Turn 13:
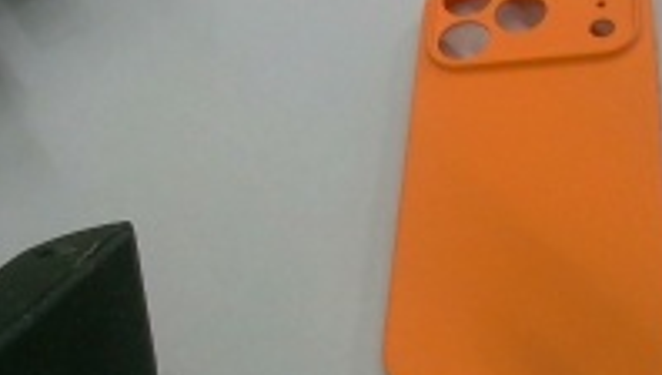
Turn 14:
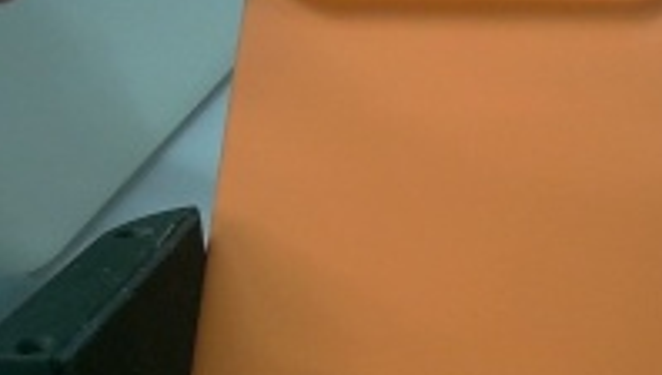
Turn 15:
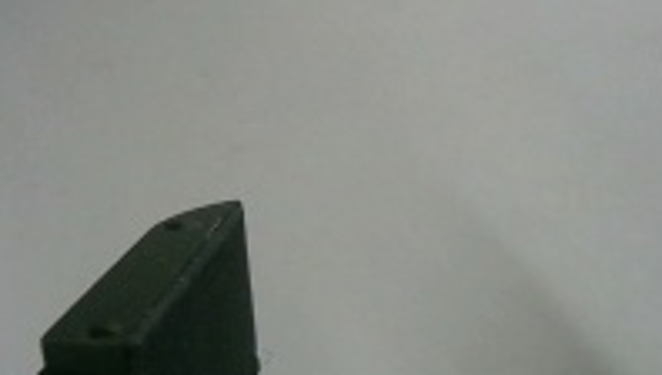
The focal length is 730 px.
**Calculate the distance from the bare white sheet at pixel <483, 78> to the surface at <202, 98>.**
About 8.1 centimeters.

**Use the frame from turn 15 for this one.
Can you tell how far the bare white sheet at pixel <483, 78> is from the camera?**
About 19.0 centimeters.

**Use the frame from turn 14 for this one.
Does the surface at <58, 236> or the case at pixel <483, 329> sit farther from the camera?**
The surface at <58, 236>.

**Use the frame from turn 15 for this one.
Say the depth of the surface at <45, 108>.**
About 23.8 centimeters.

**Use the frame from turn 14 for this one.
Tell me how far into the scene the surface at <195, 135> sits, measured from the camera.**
About 29.1 centimeters.

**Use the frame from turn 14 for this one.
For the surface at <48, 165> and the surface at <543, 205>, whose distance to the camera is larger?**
The surface at <48, 165>.

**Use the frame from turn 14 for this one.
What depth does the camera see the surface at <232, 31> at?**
About 30.1 centimeters.

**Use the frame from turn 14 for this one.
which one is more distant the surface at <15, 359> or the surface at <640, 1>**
The surface at <640, 1>.

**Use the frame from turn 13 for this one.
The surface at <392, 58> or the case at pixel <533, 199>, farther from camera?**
The surface at <392, 58>.

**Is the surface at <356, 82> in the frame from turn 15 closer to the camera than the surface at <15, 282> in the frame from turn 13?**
No.

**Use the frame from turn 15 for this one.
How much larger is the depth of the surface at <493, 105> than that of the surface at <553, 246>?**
About 2.8 centimeters.

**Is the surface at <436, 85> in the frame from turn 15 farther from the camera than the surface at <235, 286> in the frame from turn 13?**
No.

